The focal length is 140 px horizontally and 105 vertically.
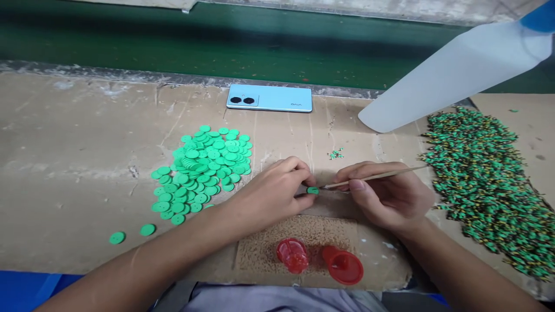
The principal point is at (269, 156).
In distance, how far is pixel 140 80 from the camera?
27.1cm

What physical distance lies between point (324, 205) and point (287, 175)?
0.110 metres

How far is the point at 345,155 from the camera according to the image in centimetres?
23.5

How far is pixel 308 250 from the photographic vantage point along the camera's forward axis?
0.181 meters

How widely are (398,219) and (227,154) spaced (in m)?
0.226

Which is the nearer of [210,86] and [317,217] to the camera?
[317,217]

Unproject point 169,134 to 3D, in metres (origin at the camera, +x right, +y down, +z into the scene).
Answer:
(-0.174, -0.052, 0.237)

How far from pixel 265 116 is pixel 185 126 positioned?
14.7 cm

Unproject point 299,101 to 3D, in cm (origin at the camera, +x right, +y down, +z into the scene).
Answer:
(6.0, -14.4, 26.2)

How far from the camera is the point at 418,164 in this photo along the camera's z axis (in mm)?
236

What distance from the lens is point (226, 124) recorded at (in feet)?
0.811

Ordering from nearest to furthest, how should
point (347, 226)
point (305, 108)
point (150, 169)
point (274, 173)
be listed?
1. point (274, 173)
2. point (347, 226)
3. point (150, 169)
4. point (305, 108)

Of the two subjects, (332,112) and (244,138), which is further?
(332,112)

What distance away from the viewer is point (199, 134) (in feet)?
0.763

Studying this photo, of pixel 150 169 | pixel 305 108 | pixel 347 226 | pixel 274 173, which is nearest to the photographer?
pixel 274 173

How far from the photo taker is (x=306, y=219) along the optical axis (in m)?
0.194

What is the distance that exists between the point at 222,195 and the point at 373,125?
1.004 ft

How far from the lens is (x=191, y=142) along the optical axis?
0.222m

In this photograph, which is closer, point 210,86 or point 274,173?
point 274,173

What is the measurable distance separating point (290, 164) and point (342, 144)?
128mm

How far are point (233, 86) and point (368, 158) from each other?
0.310 m

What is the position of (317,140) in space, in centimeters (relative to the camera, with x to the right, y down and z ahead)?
(8.9, -4.0, 24.4)

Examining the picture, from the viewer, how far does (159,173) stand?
20.8cm
